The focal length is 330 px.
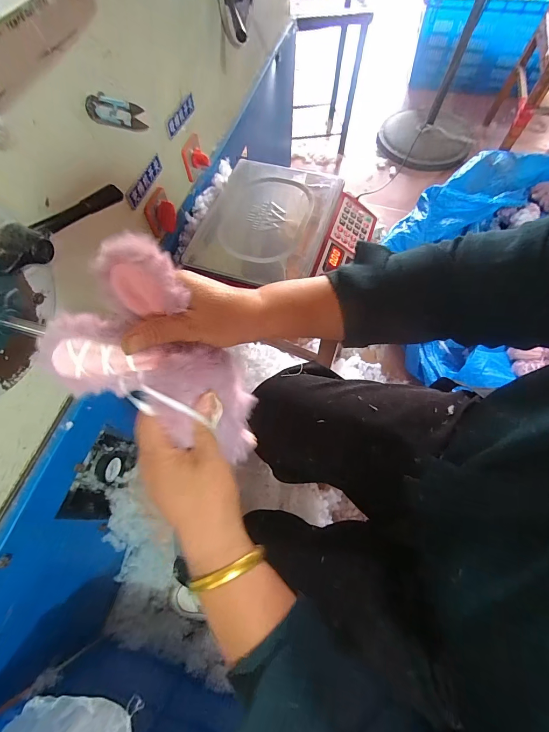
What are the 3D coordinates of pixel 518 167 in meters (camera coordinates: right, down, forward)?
(0.952, -0.776, 1.287)

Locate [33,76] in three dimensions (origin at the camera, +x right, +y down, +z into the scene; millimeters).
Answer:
(-226, -271, 309)

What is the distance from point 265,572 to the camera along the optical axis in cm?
26.8

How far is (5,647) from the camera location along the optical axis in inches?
18.88

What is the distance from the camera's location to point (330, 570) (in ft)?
1.277

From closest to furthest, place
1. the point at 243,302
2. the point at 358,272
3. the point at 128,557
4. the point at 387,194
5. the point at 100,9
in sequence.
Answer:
1. the point at 243,302
2. the point at 358,272
3. the point at 100,9
4. the point at 128,557
5. the point at 387,194

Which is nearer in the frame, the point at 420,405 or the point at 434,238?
the point at 420,405

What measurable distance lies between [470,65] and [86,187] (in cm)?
208.8

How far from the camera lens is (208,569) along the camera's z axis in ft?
0.789

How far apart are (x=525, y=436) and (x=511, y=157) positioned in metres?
1.578

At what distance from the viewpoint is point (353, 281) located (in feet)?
0.996

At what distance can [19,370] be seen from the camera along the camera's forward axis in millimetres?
365

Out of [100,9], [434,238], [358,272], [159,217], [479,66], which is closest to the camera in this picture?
[358,272]

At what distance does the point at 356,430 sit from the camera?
42.1 centimetres

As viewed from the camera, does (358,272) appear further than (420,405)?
No

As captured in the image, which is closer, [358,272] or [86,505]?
[358,272]

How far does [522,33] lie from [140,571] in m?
2.583

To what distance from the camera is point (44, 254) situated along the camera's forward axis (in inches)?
12.71

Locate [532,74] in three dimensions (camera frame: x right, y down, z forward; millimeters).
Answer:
(1240, -1403, 1585)

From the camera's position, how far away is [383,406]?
44.6cm

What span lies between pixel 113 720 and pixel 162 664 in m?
0.371

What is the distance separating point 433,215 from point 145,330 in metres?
1.274

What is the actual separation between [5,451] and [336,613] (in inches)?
16.49
